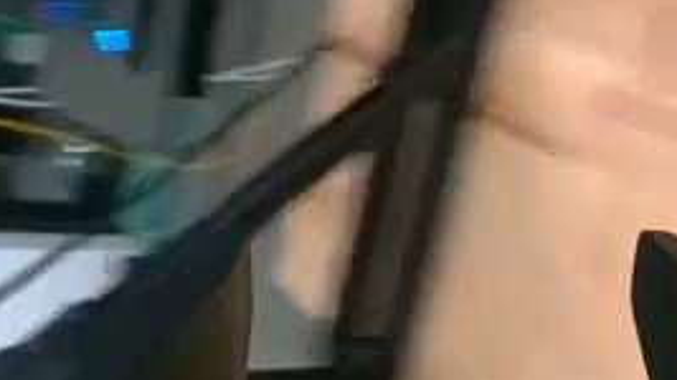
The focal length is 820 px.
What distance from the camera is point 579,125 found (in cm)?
39.8

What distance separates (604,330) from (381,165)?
0.19m

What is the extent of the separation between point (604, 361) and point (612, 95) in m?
0.12

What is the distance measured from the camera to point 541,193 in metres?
0.42

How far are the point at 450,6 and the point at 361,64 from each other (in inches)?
4.95

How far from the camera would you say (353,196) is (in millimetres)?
544

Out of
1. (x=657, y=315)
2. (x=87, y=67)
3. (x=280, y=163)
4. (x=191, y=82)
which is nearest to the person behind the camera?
(x=657, y=315)

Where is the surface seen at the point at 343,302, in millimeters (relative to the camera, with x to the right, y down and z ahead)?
(4, 73, 548)

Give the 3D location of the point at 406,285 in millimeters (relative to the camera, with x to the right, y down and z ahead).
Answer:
(42, 57, 503)

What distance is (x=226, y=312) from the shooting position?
0.09m

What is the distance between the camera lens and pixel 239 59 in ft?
2.53

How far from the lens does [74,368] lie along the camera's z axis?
71 mm

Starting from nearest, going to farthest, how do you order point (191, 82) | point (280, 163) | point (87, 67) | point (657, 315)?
point (657, 315) → point (280, 163) → point (191, 82) → point (87, 67)

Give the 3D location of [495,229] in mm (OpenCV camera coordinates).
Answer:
(86, 21, 448)

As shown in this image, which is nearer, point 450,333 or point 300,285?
point 450,333

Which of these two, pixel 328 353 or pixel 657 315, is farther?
pixel 328 353

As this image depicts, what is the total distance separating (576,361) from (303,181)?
0.537ft

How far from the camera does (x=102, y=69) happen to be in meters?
0.94

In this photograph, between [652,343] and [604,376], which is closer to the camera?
[652,343]

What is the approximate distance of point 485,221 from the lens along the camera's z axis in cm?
45.5

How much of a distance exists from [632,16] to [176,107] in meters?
0.51

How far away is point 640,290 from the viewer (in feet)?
0.33

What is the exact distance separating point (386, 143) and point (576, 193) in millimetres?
148
